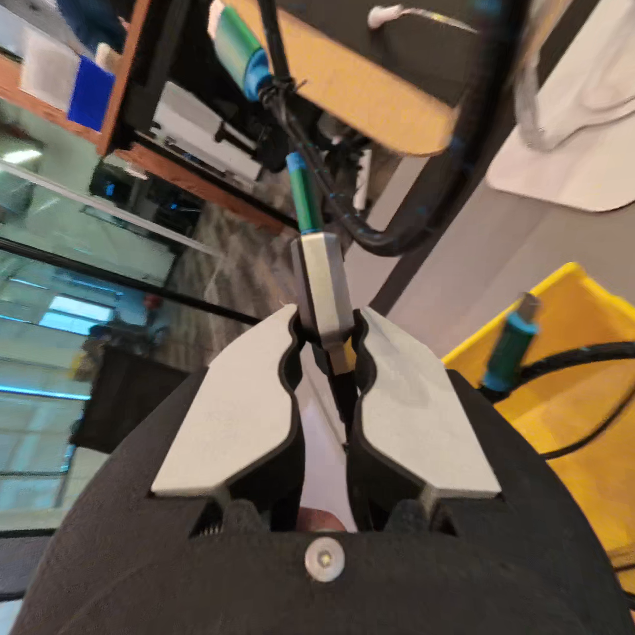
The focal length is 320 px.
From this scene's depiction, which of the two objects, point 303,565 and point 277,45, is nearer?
point 303,565

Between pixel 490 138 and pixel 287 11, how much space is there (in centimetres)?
28.5

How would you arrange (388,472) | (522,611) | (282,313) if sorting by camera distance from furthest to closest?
(282,313) > (388,472) > (522,611)

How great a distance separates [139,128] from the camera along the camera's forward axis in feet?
4.30

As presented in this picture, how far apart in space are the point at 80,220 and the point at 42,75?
4.69 m

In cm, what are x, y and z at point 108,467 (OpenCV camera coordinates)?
(-4.3, 3.1, 6.6)

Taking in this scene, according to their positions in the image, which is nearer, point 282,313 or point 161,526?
point 161,526

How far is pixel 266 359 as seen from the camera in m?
0.10

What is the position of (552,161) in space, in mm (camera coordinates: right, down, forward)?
(241, -158, 330)

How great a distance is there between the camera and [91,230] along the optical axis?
5084 mm

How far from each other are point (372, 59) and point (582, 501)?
362 mm

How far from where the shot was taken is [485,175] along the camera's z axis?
39.7cm

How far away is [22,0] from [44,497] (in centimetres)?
520.9

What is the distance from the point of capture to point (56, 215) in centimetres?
481.5

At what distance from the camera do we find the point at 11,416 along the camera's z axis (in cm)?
473.2

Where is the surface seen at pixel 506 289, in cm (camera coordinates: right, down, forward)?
(20.0, -2.8, 33.1)

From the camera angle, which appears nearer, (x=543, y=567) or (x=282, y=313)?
(x=543, y=567)

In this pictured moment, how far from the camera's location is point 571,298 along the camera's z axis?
212 mm

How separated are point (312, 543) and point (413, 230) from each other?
0.06 meters

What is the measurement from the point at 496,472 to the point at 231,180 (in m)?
4.47

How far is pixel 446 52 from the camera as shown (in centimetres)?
22.2

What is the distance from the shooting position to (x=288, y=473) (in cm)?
7.0

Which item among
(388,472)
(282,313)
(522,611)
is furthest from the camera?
(282,313)
